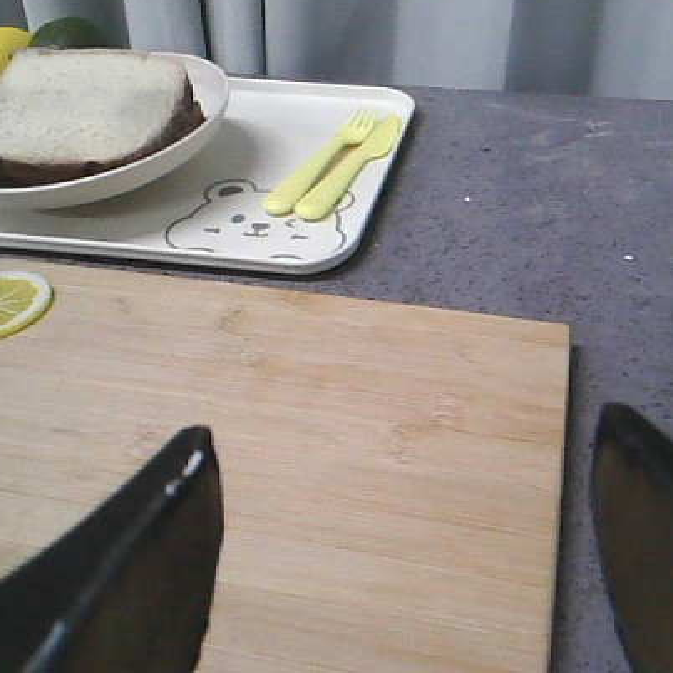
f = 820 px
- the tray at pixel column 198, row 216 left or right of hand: Left
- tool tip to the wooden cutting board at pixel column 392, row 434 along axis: 20.8 cm
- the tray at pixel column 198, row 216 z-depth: 53.7 cm
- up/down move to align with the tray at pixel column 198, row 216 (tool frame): 9.6 cm down
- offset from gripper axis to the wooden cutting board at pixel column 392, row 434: 0.6 cm to the left / 12.8 cm down
